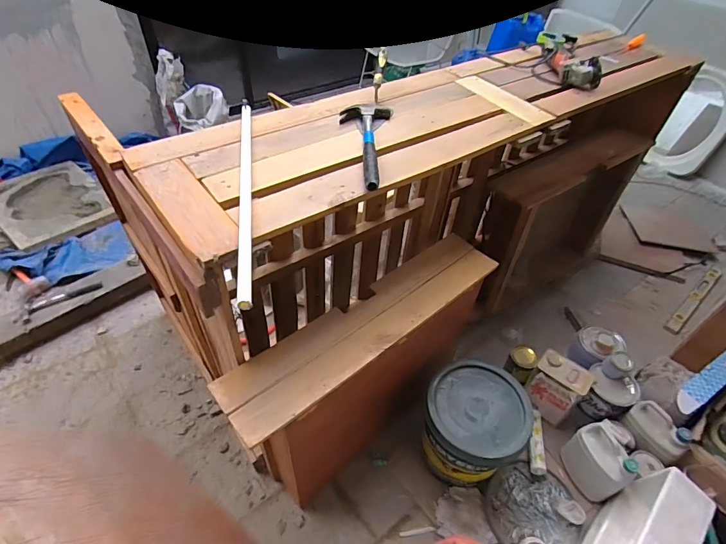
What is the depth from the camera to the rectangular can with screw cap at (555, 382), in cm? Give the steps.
Edge pixels: (573, 361), (541, 416)
True size parallel to the image plane ≈ 22.2 cm
Size in pixels = √((573 - 541)² + (416 - 361)²) = 64 px
Focal length ≈ 410 px
Distance from the camera = focal length × true size / size in pixels = 410 × 22.2 / 64 = 142.2 cm
